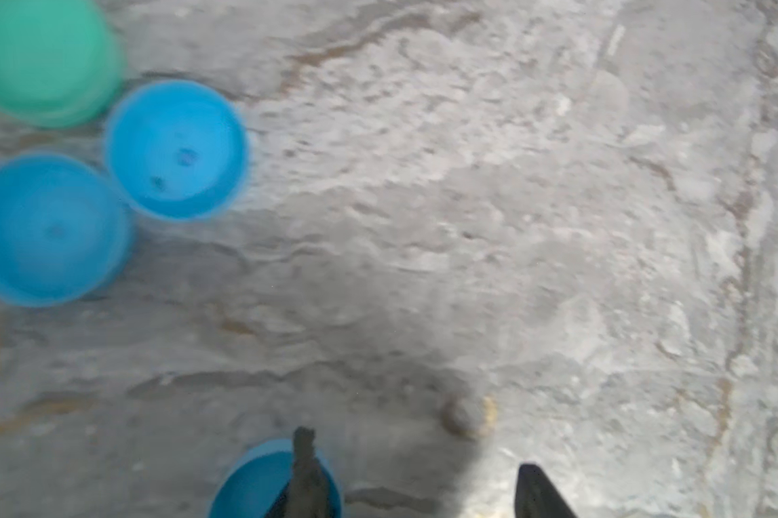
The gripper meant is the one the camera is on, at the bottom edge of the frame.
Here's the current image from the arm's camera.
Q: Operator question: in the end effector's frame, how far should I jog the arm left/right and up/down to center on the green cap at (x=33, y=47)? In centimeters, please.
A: left 7 centimeters and up 8 centimeters
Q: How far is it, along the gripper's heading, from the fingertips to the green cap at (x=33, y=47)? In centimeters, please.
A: 3 centimeters
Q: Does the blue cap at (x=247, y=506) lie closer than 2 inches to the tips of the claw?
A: yes
